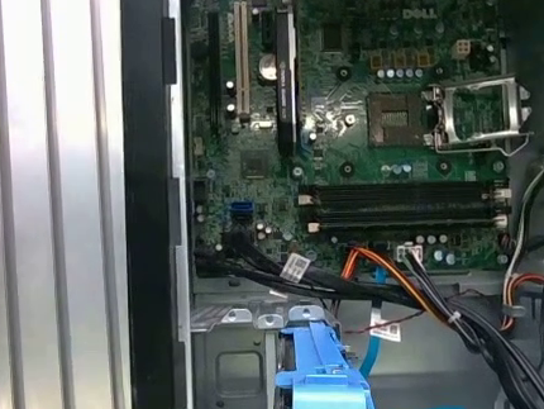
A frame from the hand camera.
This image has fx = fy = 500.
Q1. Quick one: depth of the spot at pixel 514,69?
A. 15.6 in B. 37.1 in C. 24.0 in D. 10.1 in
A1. A. 15.6 in

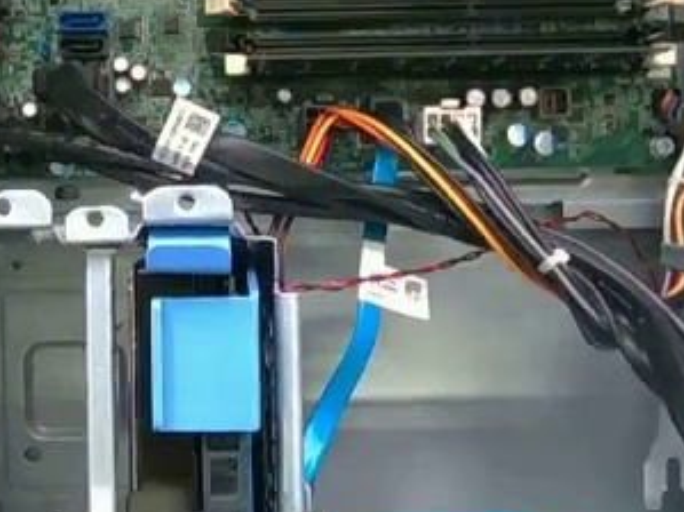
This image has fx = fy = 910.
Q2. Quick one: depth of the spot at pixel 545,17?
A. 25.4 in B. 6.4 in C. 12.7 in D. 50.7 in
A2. C. 12.7 in

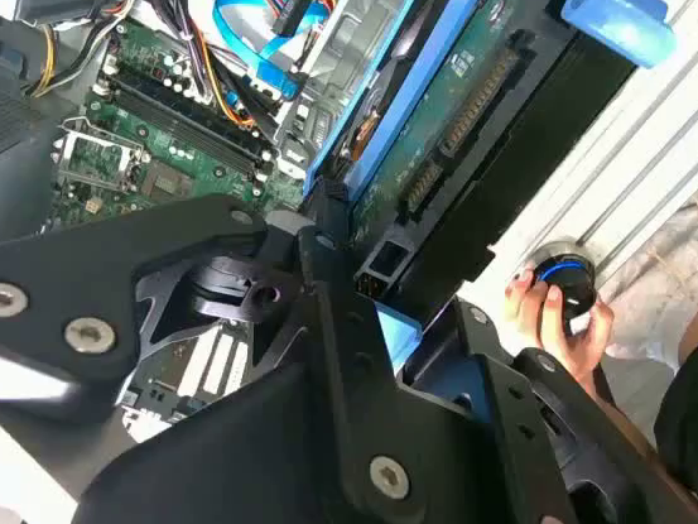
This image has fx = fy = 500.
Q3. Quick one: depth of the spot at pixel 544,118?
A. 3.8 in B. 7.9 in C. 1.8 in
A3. A. 3.8 in

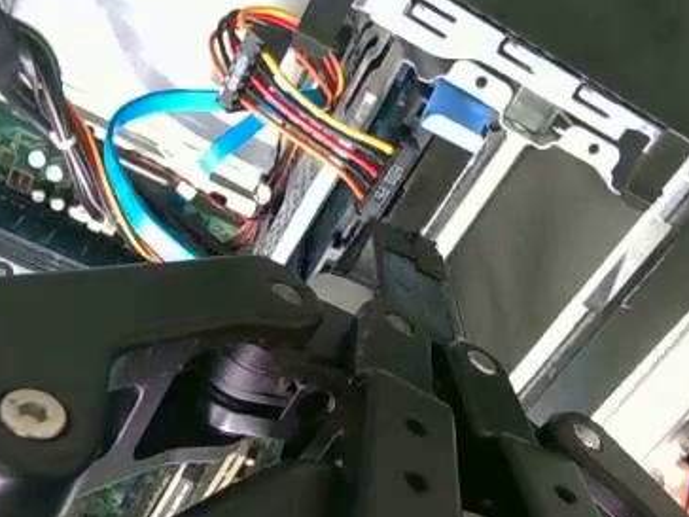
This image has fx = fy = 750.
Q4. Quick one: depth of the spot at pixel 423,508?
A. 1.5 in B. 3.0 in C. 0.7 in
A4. B. 3.0 in

